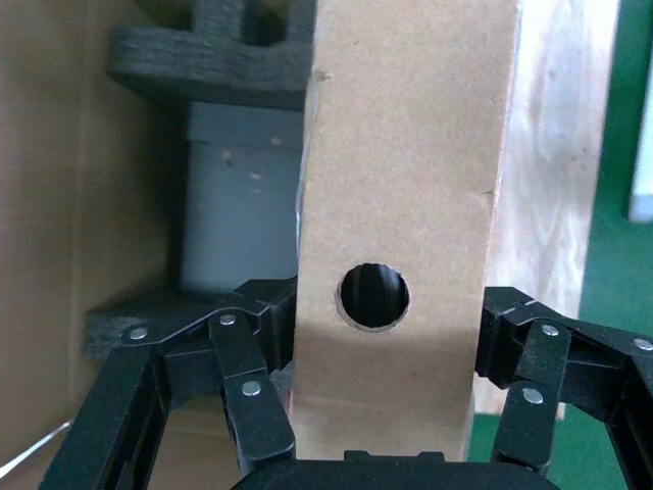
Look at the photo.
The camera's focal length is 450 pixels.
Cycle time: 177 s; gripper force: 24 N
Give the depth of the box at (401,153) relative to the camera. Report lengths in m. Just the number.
0.11
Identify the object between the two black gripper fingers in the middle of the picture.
It is a brown cardboard piece, likely a box or its flap.
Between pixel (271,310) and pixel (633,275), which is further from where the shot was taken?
pixel (633,275)
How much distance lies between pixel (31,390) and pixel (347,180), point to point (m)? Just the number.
0.36
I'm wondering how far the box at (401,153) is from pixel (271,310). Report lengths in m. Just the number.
0.05
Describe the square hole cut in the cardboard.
The hole in the cardboard is round, not square.
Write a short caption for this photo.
Robot gripper holding a cardboard piece
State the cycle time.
177 s
